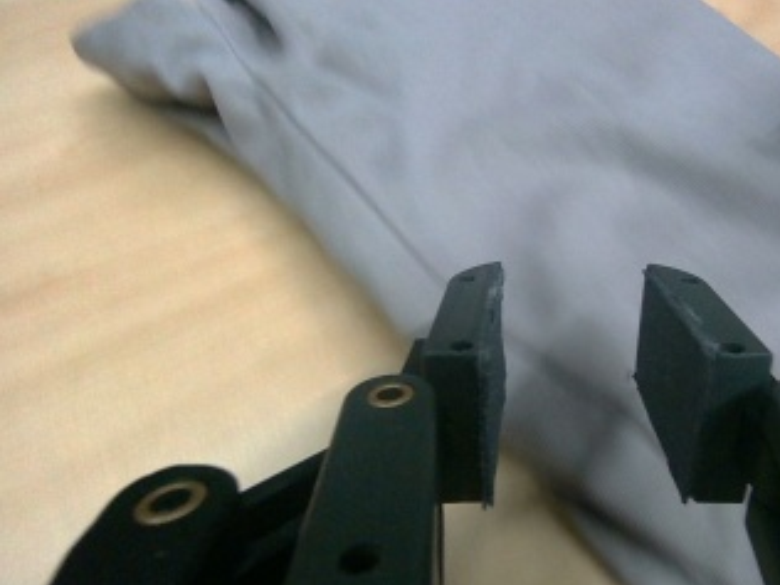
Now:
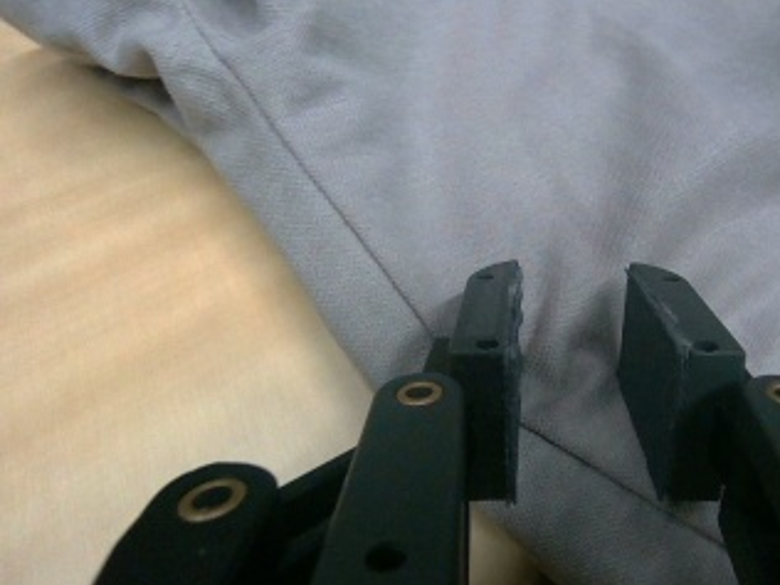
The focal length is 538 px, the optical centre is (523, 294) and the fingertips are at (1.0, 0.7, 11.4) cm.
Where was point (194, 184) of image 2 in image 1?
[232, 196]
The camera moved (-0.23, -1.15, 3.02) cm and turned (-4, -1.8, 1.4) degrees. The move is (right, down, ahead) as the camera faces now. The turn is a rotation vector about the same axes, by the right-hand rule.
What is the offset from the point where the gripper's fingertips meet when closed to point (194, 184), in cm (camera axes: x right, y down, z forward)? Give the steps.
Match in image 1: (232, 196)
Lens distortion: small
Corrected for the turn = (232, 196) rotated by (4, 1.8, -1.4) degrees = (247, 166)
Parallax in x = 247 - 194 = 53 px
Pixels from centre = 247 - 523 = -276 px
Depth = (focal length · move right - pixels from centre · move ahead) / parallax = (538 · (-0.23) - (-276) · 3.02) / 53 = (-123.74 - (-833.52)) / 53 = 709.78 / 53 = 13.4 cm
Right of the camera = (x - centre x) · depth / focal length = (194 - 523) · 13.4 / 538 = -8.2 cm
Down from the camera = (y - centre y) · depth / focal length = (184 - 294) · 13.4 / 538 = -2.7 cm
From the fingertips = (right, down, depth) - fingertips = (-8.2, -2.7, 13.4) - (1.0, 0.7, 11.4) = (-9.2, -3.4, 2.0) cm
If I closed now, would that point be between the fingertips? no
